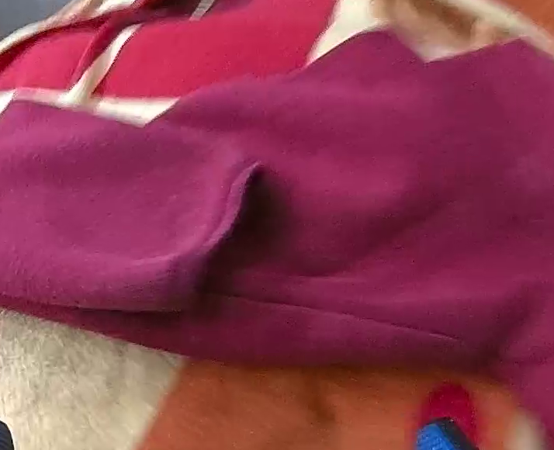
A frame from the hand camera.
- How far does the camera sit from the maroon garment @ <374, 194> (cm)?
- It's 16.0 cm away.
